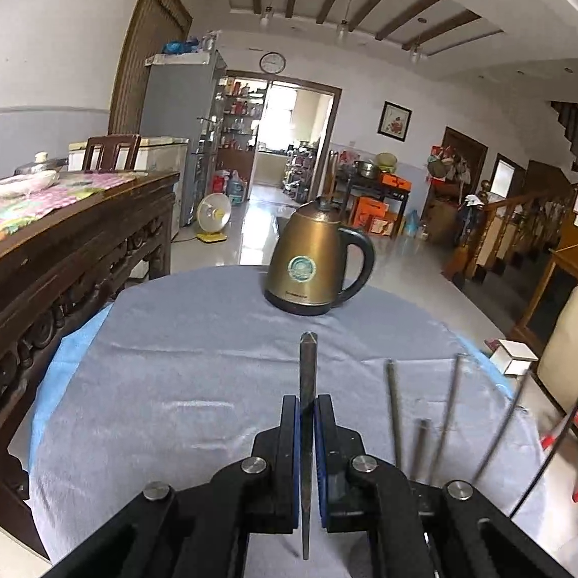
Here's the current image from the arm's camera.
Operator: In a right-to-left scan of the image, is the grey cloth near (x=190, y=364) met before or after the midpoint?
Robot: After
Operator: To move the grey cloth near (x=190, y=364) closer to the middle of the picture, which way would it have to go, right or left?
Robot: Right
